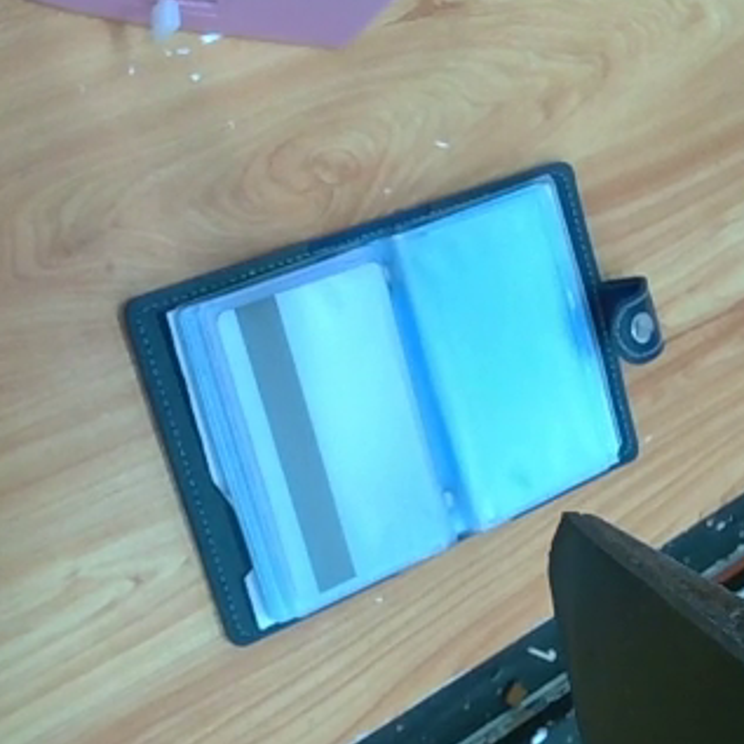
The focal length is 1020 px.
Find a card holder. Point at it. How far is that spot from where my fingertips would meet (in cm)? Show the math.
Where the fingertips would meet: at (262, 535), depth ~ 14.9 cm
Card holder: at (381, 369), depth ~ 29.7 cm
Ahead = object depth - fingertip depth = 29.7 - 14.9 = 14.8 cm
Right of the fingertips ~ 3.3 cm
Down from the fingertips ~ -3.1 cm
Total distance = sqrt(ahead**2 + right**2 + down**2) = sqrt(14.8**2 + 3.3**2 + (-3.1)**2) = 15.5 cm
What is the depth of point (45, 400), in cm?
26.7
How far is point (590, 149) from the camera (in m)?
0.338
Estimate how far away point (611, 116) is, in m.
0.341
